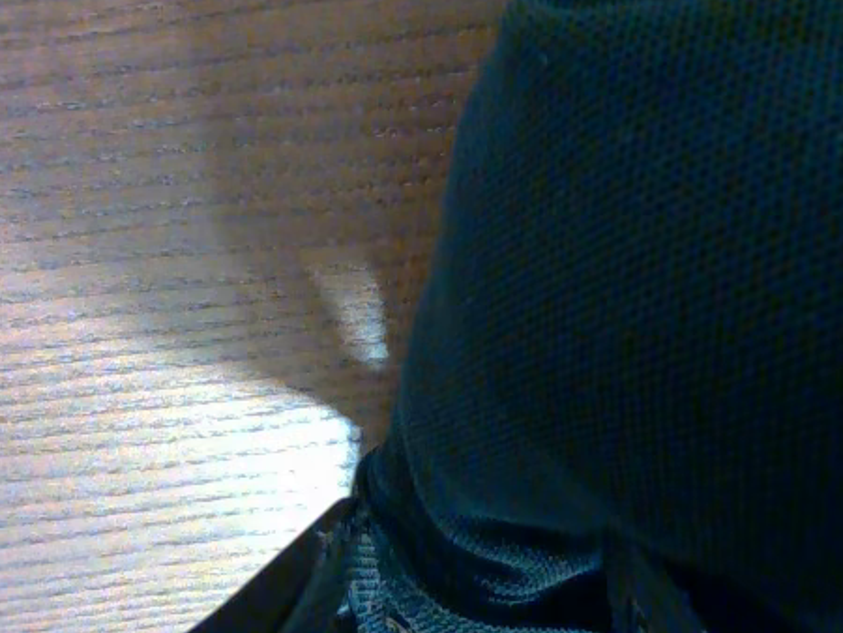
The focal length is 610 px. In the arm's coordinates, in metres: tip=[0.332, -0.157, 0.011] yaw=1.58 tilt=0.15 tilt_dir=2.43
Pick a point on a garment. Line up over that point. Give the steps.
Garment: at (742, 390)
Spot straight below the gripper: (485, 529)
Gap right in the picture ≈ 0.024 m
Gap up in the picture ≈ 0.036 m
Picture right, in the arm's axes = (cos(yaw), sin(yaw)) = (cos(1.58), sin(1.58)) = (-0.009, 1.000)
Picture up, in the arm's axes = (-sin(yaw), cos(yaw)) = (-1.000, -0.009)
Move = gap right * picture right + gap up * picture up = 0.024 * (-0.009, 1.000) + 0.036 * (-1.000, -0.009) = (-0.036, 0.024) m
New position = tip + move = (0.332, -0.157) + (-0.036, 0.024) = (0.296, -0.133) m
Distance to move = sqrt((-0.036)^2 + 0.024^2) = 0.043 m
Lined up already (within 0.02 m)? 0.043 >= 0.02, so no
